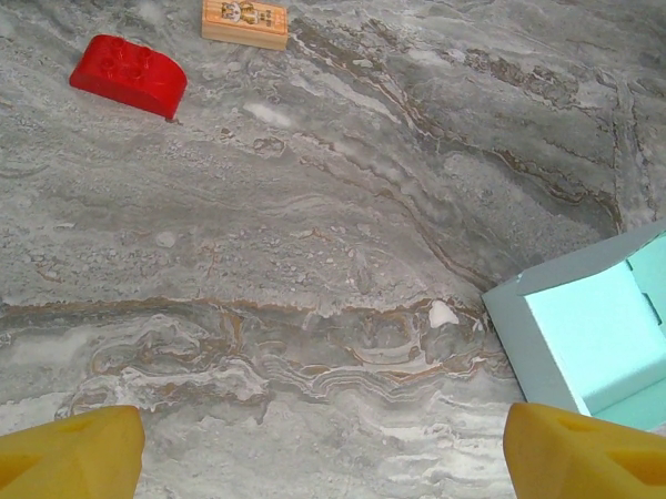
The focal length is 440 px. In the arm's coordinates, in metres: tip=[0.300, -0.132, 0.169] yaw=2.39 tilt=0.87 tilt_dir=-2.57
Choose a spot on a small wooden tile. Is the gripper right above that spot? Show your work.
Small wooden tile: at (244, 20)
Spot straight below the gripper: (242, 437)
Error right in the picture: about -0.020 m
Error up in the picture: about 0.272 m
Picture right, in the arm's axes = (cos(yaw), sin(yaw)) = (cos(2.39), sin(2.39)) = (-0.731, 0.683)
Picture up, in the arm's axes = (-sin(yaw), cos(yaw)) = (-0.683, -0.731)
Move = error right * picture right + error up * picture up = -0.020 * (-0.731, 0.683) + 0.272 * (-0.683, -0.731) = (-0.171, -0.212) m
New position = tip + move = (0.300, -0.132) + (-0.171, -0.212) = (0.129, -0.344) m
Distance to move = sqrt((-0.171)^2 + (-0.212)^2) = 0.272 m
Lined up (within 0.02 m)? 0.272 >= 0.02, so no
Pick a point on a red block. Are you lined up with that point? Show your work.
Red block: at (128, 75)
Spot straight below the gripper: (242, 437)
Error right in the picture: about -0.085 m
Error up in the picture: about 0.200 m
Picture right, in the arm's axes = (cos(yaw), sin(yaw)) = (cos(2.39), sin(2.39)) = (-0.731, 0.683)
Picture up, in the arm's axes = (-sin(yaw), cos(yaw)) = (-0.683, -0.731)
Move = error right * picture right + error up * picture up = -0.085 * (-0.731, 0.683) + 0.200 * (-0.683, -0.731) = (-0.074, -0.204) m
New position = tip + move = (0.300, -0.132) + (-0.074, -0.204) = (0.226, -0.336) m
Distance to move = sqrt((-0.074)^2 + (-0.204)^2) = 0.217 m
Lined up (within 0.02 m)? 0.217 >= 0.02, so no
